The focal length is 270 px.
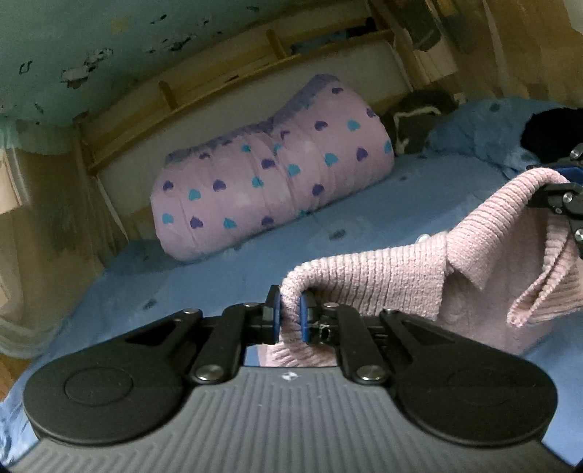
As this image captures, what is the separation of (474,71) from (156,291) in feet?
4.94

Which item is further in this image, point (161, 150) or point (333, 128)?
point (161, 150)

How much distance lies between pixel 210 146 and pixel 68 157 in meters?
0.89

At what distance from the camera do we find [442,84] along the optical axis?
1072 millimetres

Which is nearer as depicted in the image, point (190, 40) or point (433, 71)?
point (190, 40)

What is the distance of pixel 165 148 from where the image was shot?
1340mm

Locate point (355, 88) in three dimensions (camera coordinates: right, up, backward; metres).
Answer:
(0.345, 0.765, -1.323)

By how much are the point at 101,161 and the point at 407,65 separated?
5.894 ft

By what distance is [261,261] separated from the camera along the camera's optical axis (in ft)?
2.40

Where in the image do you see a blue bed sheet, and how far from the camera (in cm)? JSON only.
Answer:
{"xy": [226, 269], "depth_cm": 78.0}

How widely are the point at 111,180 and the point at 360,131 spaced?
1.41 meters

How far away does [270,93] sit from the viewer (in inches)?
51.14

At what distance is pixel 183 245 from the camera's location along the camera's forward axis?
0.89 metres

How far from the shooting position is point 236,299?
59.0 cm

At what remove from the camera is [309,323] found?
105 mm

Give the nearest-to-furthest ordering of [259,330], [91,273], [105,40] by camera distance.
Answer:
[259,330] → [105,40] → [91,273]

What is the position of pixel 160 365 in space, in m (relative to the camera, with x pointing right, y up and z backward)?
(-0.035, -0.036, -0.059)

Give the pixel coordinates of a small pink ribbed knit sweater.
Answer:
(394, 276)

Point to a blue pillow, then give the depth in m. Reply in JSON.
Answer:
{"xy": [480, 127], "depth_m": 0.721}

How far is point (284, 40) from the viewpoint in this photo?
3.869 feet
